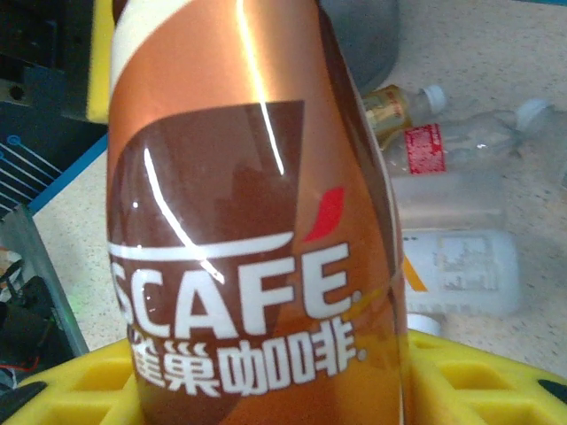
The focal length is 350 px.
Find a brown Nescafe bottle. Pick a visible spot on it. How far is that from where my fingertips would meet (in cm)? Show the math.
Where the fingertips would meet: at (289, 344), depth ≈ 9.3 cm
Brown Nescafe bottle: at (254, 247), depth ≈ 5.0 cm
Forward = object depth − fingertip depth = 5.0 − 9.3 = -4.3 cm
Right of the fingertips ≈ -0.6 cm
Down from the fingertips ≈ -3.0 cm
Distance = √(forward² + right² + down²) = √((-4.3)² + (-0.6)² + (-3.0)²) = 5.3 cm
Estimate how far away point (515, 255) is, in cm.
24.1
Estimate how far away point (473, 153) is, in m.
0.313
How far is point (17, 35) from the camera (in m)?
0.138
